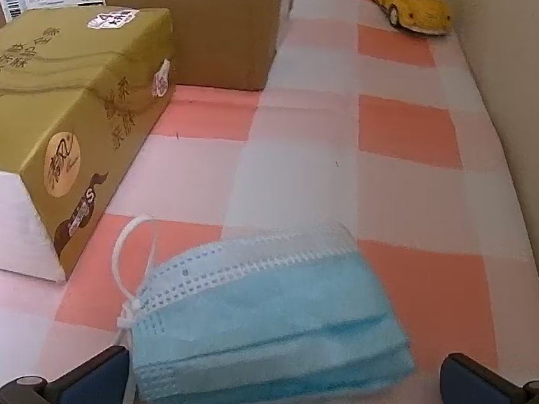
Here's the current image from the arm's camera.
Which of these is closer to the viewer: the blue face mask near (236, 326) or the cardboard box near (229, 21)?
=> The blue face mask.
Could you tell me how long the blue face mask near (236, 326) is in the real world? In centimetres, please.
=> 7.6 centimetres.
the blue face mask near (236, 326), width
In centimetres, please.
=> 5.2 centimetres.
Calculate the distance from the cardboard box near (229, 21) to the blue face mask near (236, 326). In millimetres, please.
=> 173 millimetres.
